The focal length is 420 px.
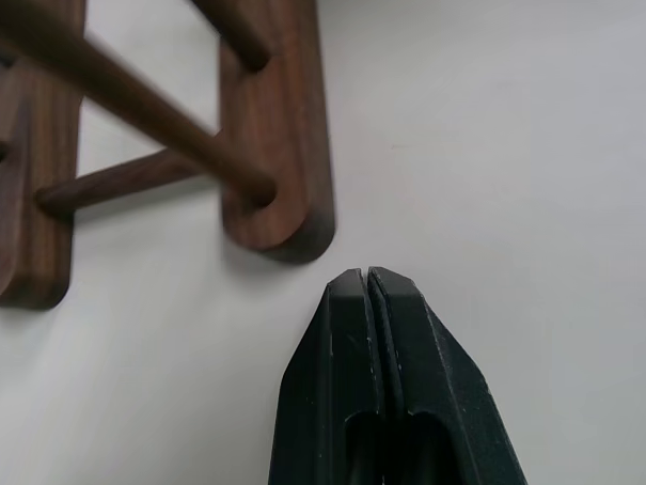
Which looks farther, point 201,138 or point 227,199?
point 227,199

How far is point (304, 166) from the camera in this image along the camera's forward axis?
0.097 m

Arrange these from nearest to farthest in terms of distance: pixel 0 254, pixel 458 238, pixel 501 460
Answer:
pixel 501 460
pixel 458 238
pixel 0 254

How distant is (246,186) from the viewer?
0.299ft

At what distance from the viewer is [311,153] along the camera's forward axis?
0.333ft

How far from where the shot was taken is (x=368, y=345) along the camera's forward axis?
2.60 inches

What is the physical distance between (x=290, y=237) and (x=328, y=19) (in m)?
0.071

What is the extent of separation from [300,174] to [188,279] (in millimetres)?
48

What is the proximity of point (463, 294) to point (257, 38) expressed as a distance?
8.0 cm

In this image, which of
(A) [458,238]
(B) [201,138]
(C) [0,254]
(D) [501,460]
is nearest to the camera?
(D) [501,460]

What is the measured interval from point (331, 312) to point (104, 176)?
0.295 ft

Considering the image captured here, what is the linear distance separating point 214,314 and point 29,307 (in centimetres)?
7.5

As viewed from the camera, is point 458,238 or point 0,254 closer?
point 458,238

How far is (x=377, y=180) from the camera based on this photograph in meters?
0.108

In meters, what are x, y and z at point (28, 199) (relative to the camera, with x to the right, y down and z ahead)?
(-0.093, -0.014, 0.131)

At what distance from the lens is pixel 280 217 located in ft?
0.311

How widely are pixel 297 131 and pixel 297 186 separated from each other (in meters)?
0.015

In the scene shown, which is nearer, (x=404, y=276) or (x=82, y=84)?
(x=82, y=84)

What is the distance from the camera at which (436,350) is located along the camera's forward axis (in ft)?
0.222

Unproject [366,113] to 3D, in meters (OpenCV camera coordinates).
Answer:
(0.012, -0.035, 0.113)

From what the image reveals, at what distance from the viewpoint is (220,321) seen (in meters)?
0.112

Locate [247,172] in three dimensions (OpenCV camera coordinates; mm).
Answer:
(-16, -15, 90)

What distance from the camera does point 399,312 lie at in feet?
0.238
